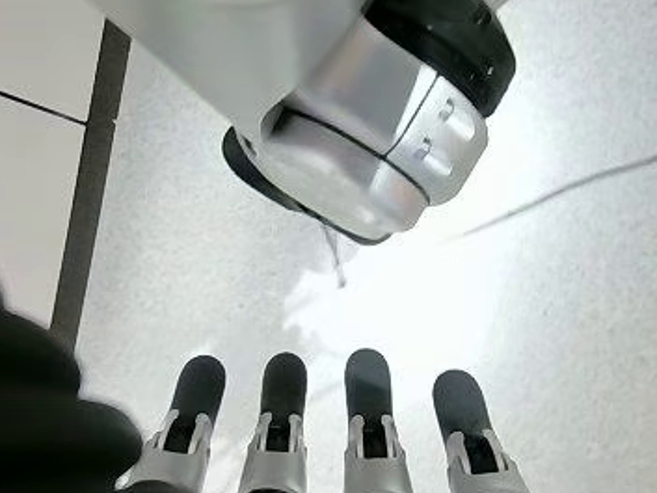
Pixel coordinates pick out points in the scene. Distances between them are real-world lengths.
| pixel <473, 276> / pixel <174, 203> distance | 30.2 cm |
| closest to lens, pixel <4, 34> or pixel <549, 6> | Pixel <4, 34> |
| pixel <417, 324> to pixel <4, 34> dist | 42.2 cm |
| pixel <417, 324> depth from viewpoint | 58.4 cm |
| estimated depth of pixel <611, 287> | 58.2 cm |
